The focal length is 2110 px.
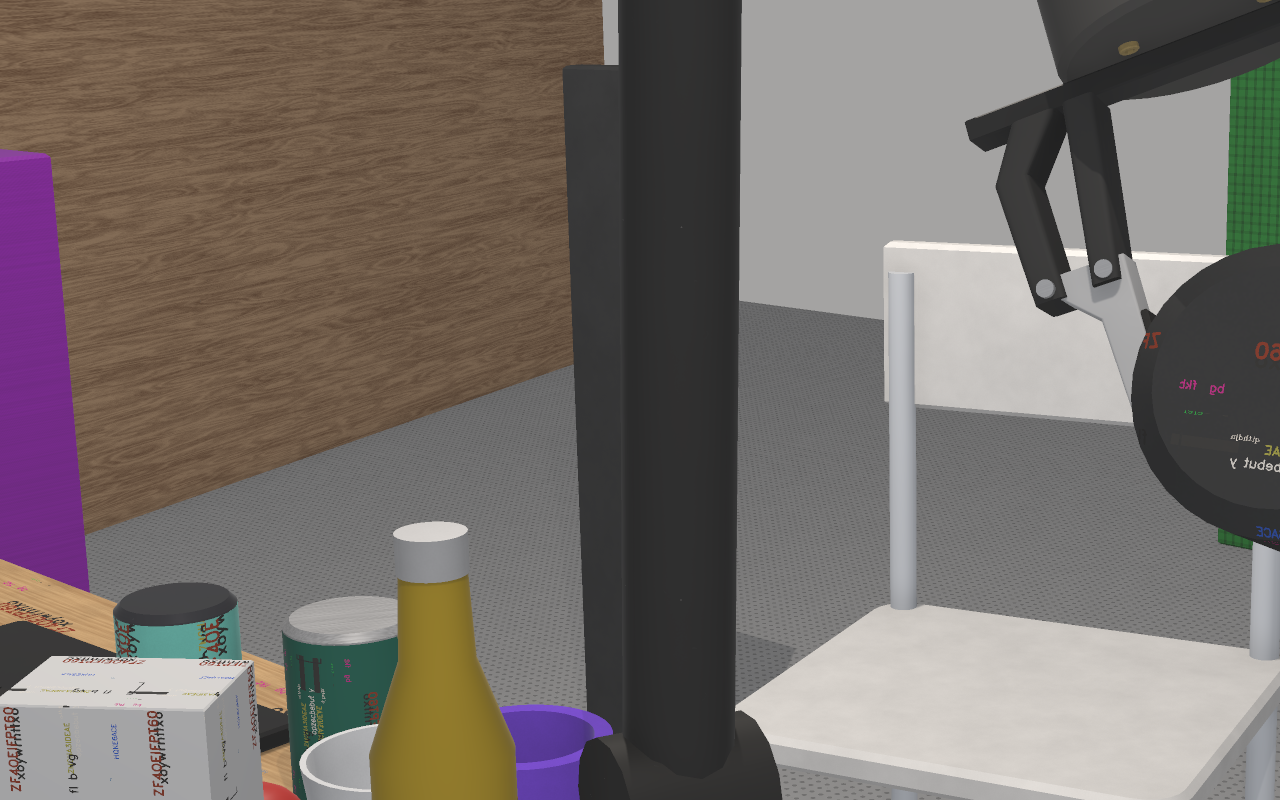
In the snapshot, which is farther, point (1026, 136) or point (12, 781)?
point (12, 781)

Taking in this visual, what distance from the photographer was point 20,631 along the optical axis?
1447mm

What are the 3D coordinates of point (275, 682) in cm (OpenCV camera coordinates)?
(-23.6, 18.3, 136.5)

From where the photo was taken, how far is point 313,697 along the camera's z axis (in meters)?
1.116

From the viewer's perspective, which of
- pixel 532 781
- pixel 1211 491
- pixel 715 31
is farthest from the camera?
pixel 532 781

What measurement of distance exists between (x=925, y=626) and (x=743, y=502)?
2.270 meters

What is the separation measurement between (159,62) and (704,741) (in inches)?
150.91

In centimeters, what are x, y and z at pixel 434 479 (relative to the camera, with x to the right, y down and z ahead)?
(-46.0, 17.8, 472.7)

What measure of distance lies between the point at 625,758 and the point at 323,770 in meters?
0.217

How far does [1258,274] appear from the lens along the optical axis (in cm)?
44.1

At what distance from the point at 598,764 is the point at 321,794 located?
0.161 m

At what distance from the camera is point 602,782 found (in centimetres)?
86.5

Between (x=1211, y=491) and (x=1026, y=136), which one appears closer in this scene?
(x=1211, y=491)

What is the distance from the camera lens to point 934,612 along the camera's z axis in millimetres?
2227

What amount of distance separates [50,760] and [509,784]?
0.622 ft

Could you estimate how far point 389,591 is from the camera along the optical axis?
3.912 m

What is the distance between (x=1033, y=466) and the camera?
4.673 metres

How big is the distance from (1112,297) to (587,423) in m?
2.257

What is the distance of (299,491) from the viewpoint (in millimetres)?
4659

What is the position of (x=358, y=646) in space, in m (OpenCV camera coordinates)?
(-0.148, 0.129, 1.107)

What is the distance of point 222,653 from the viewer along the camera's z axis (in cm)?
112.7

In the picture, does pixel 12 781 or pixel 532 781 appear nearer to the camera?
pixel 12 781

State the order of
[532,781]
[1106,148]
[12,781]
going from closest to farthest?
[1106,148] < [12,781] < [532,781]
